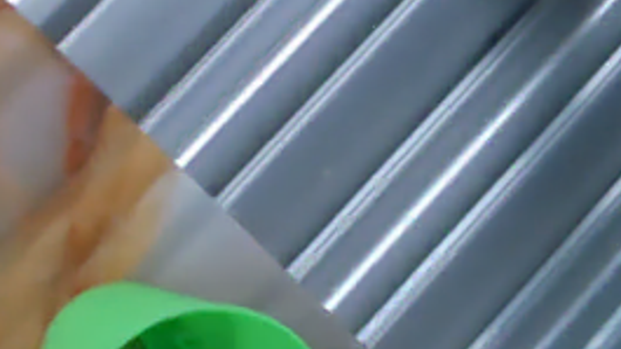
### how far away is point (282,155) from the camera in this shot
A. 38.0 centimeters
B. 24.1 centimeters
A. 38.0 centimeters

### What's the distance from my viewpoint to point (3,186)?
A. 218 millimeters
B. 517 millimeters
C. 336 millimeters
C. 336 millimeters

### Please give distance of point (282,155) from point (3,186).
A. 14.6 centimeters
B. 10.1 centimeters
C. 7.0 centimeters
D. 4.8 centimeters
B. 10.1 centimeters

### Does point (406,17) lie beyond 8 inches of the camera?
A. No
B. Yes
B. Yes

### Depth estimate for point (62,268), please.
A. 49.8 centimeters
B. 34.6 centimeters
B. 34.6 centimeters

